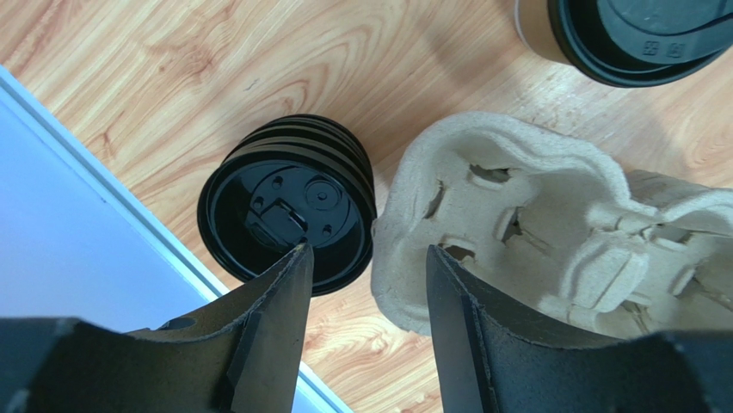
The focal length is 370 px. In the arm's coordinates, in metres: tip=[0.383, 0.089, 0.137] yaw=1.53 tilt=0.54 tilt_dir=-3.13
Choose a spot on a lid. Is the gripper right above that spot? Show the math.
Lid: at (637, 43)
Spot straight below the gripper: (371, 232)
Offset right in the image ≈ 0.105 m
Offset up in the image ≈ 0.082 m
Image right, in the arm's axes = (cos(yaw), sin(yaw)) = (cos(1.53), sin(1.53)) = (0.041, 0.999)
Image up, in the arm's axes = (-sin(yaw), cos(yaw)) = (-0.999, 0.041)
Move = offset right · image right + offset up · image up = 0.105 · (0.041, 0.999) + 0.082 · (-0.999, 0.041) = (-0.078, 0.108) m
New position = tip + move = (0.383, 0.089) + (-0.078, 0.108) = (0.305, 0.197) m
Length of the move = √((-0.078)² + 0.108²) = 0.133 m
Lined up (within 0.02 m)? 0.133 ≥ 0.02, so no
